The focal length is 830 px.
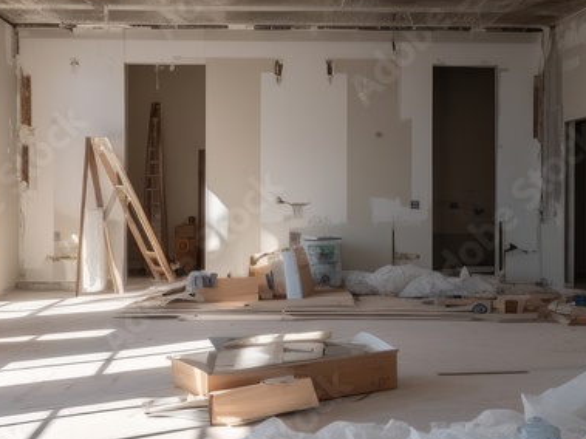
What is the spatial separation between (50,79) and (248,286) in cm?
391

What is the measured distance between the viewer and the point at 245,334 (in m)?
7.30

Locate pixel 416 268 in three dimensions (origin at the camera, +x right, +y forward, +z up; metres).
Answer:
(1.49, 9.92, -0.58)

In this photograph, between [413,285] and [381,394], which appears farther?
[413,285]

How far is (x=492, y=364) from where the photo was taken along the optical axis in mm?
5927

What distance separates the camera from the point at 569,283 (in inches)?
391

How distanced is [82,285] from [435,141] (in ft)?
18.1

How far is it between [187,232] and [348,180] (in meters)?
2.75

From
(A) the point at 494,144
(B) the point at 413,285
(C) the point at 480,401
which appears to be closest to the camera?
(C) the point at 480,401

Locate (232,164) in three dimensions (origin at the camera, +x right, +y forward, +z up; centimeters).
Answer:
(-76, 1065, 71)

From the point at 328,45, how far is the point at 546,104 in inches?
114

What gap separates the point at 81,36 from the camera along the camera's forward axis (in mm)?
10604

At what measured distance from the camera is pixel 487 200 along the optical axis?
12.4 m

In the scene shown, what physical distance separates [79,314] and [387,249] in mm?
4071

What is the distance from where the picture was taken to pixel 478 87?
40.6ft

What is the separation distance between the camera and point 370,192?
10684 mm

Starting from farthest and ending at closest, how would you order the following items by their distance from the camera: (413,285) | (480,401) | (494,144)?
1. (494,144)
2. (413,285)
3. (480,401)

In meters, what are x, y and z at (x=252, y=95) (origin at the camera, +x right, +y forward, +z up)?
(-0.50, 10.63, 1.60)

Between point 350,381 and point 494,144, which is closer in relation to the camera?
point 350,381

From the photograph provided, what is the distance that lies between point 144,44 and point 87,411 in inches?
267

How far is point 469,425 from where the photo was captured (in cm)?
322

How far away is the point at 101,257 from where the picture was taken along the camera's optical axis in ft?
33.2

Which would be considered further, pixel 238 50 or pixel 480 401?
pixel 238 50
